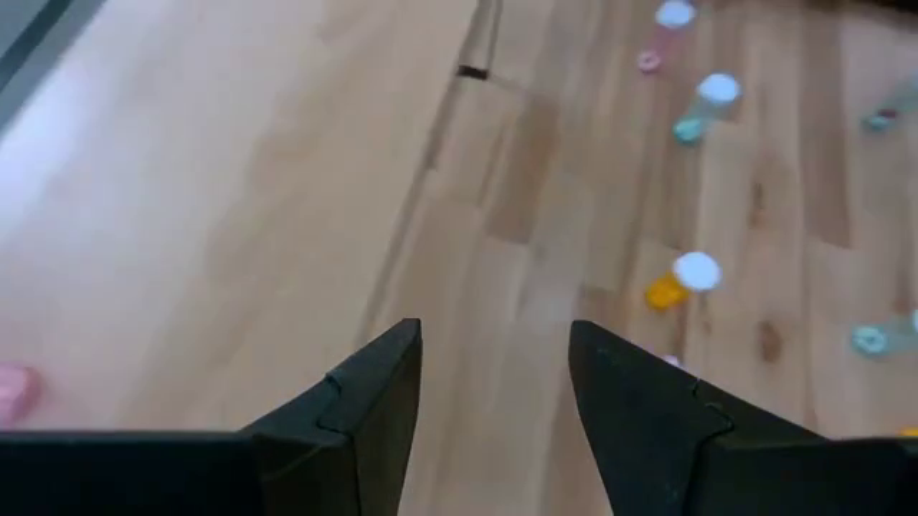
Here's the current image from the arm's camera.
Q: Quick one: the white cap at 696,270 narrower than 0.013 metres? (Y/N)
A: N
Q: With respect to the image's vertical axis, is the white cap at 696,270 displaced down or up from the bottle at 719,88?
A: down
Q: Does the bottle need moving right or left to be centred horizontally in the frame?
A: left
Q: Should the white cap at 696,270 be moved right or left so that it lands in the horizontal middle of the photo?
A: left
